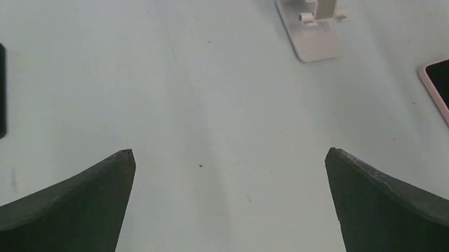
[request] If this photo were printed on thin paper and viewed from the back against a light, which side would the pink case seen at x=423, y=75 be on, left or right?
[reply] left
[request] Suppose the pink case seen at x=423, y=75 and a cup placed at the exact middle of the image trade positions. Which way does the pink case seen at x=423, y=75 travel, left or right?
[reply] left
